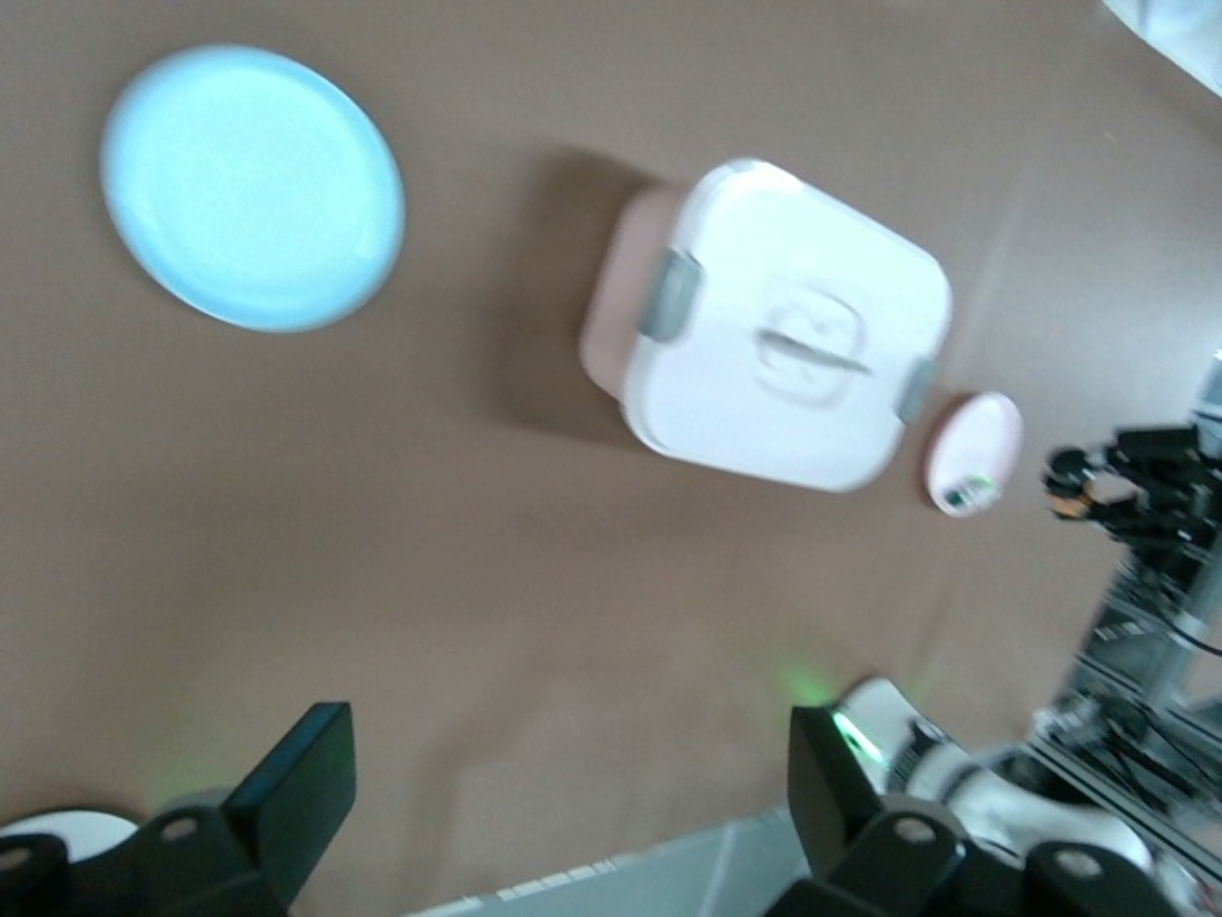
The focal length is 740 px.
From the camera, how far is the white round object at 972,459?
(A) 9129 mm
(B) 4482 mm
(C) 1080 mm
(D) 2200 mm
(C) 1080 mm
